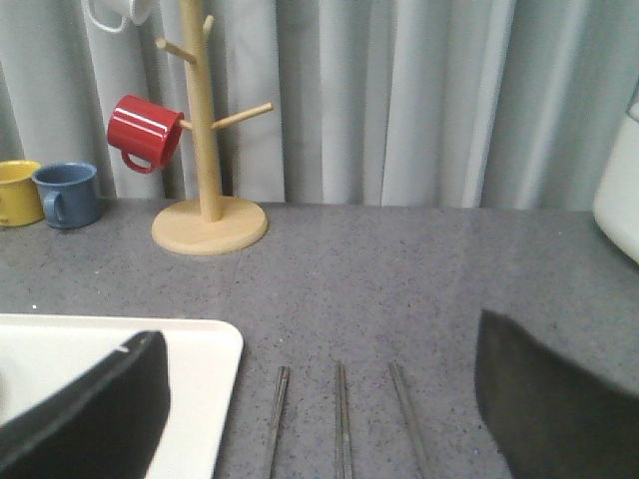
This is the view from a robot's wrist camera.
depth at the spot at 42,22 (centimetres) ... 62.7
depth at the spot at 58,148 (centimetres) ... 70.3
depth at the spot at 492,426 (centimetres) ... 10.8
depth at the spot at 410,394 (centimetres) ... 41.1
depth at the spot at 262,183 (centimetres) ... 71.7
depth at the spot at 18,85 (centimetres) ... 65.7
